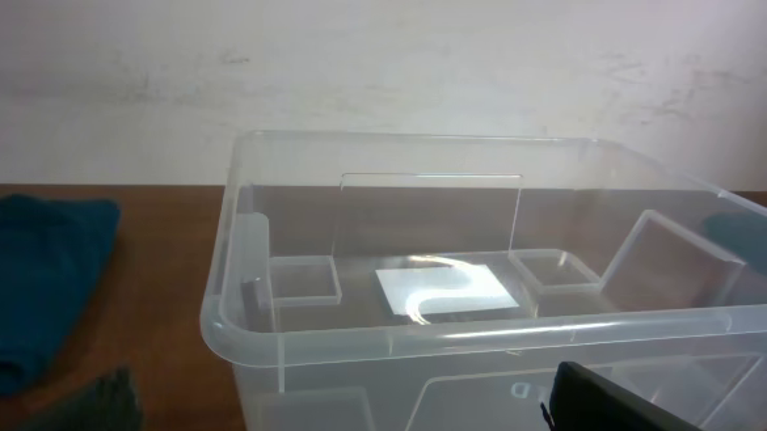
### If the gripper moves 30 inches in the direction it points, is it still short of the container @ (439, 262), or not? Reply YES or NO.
NO

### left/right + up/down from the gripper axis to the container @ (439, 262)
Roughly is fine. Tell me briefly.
You'd move 4 inches to the right and 6 inches down.

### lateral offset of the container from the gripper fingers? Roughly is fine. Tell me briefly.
Roughly 4 inches to the right.

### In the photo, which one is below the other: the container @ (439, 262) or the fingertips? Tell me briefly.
In the photo, the fingertips are below the container @ (439, 262).

